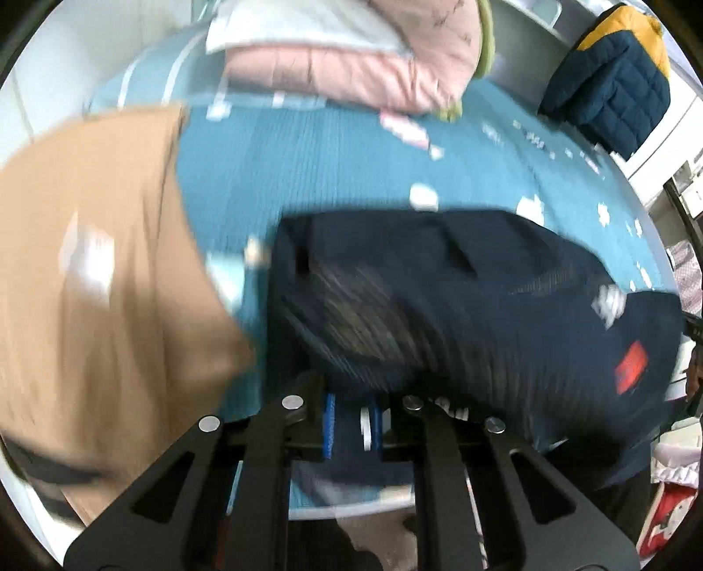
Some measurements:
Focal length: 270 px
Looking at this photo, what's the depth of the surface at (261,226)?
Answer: Roughly 260 mm
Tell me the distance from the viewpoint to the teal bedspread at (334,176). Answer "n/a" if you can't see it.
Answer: Roughly 312 mm
